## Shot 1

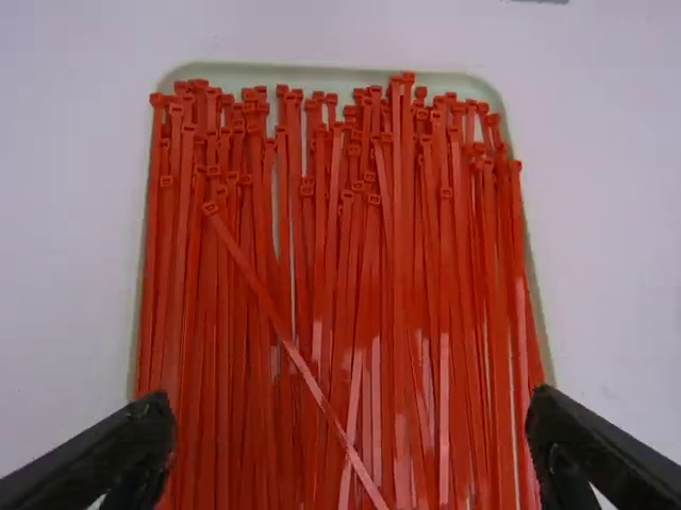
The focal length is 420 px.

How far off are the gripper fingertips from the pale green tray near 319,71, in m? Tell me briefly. Looks like 0.290 meters.
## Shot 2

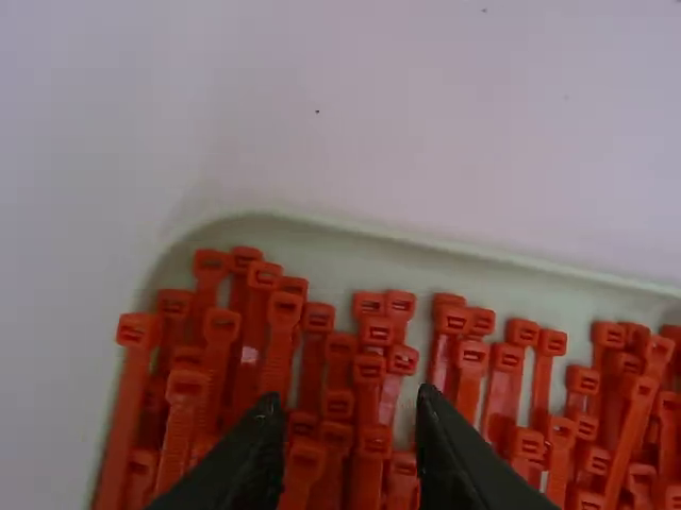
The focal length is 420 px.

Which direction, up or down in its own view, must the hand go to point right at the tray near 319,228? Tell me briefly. Go up.
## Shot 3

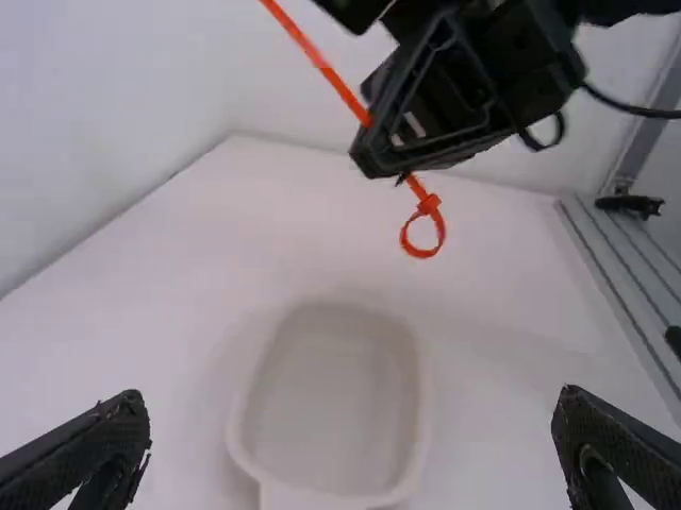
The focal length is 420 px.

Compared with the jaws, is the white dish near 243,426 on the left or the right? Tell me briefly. Left, no doubt.
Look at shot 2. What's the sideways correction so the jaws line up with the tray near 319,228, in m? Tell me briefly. Estimate: 0.010 meters to the left.
